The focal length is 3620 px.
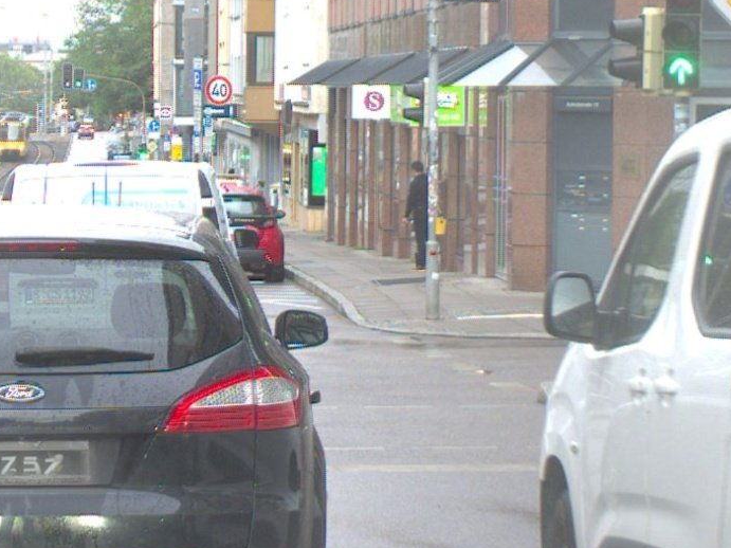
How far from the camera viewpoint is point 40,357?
9997 millimetres

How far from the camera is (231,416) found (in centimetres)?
1006

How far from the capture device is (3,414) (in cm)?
999

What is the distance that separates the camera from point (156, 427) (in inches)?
393

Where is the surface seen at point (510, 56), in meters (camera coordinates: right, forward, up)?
(1.88, 47.11, 2.80)

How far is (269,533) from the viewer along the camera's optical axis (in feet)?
32.6

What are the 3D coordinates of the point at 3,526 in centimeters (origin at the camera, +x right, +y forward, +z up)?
(-100, 998, -69)

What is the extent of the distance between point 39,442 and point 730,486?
206 centimetres

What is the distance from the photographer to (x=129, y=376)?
994 centimetres

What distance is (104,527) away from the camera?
32.7ft

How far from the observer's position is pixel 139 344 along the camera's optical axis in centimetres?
1010

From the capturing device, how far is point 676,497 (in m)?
9.70

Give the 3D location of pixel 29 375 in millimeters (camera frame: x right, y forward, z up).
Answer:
(-922, 9934, -276)
